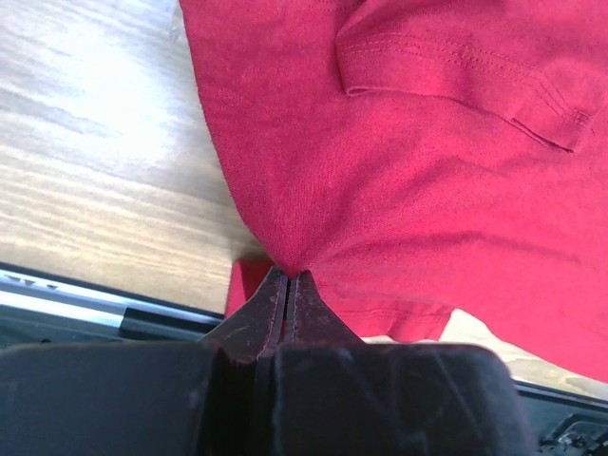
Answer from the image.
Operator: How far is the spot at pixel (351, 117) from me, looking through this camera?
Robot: 19.6cm
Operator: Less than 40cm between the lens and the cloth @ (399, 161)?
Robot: yes
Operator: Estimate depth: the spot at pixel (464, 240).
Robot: 25.1cm
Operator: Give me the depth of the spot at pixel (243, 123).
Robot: 18.4cm
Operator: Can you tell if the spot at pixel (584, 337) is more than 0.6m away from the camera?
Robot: no
